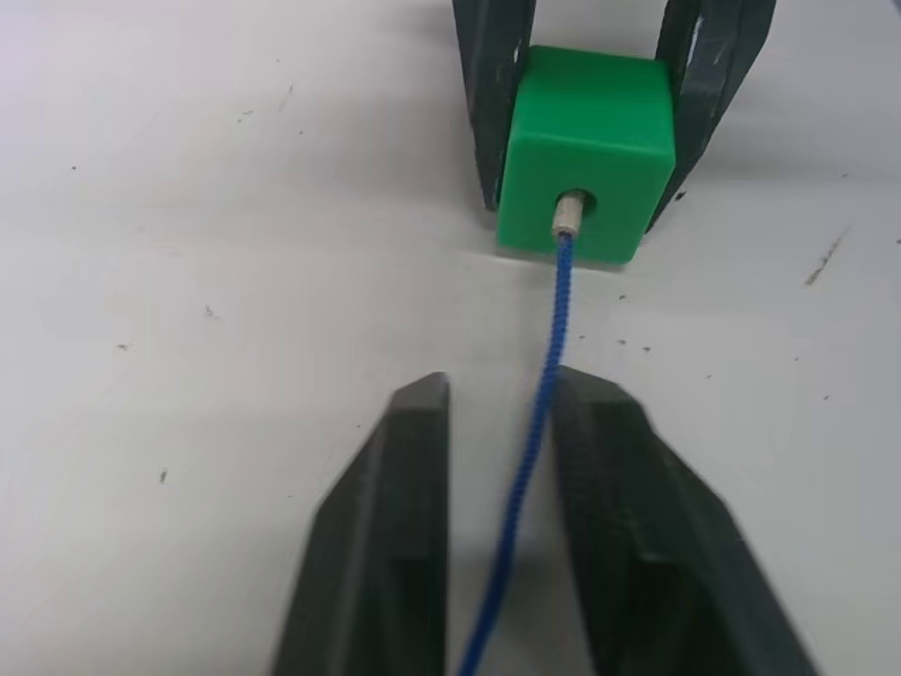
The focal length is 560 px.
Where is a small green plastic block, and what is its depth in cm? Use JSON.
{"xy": [593, 113], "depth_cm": 9.6}
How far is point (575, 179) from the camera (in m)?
0.099
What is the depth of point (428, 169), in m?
0.132
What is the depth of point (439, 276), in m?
0.118
